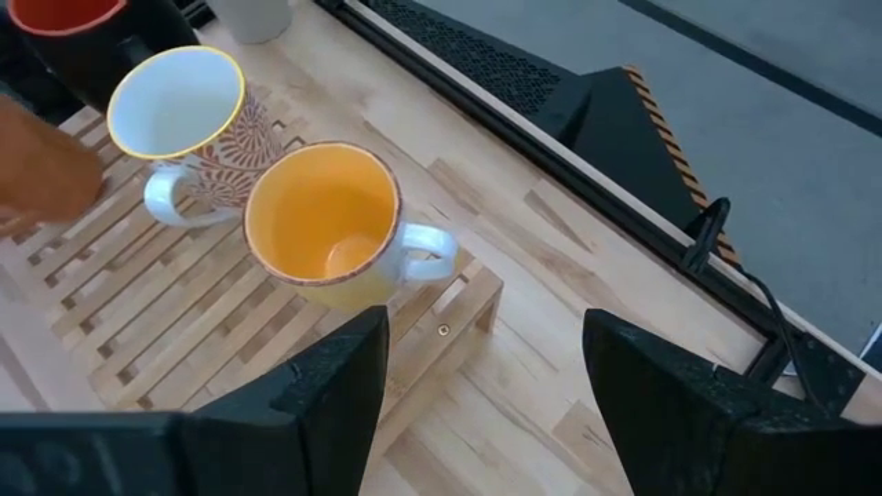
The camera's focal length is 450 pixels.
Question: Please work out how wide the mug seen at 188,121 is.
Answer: Looks like 7.6 centimeters.

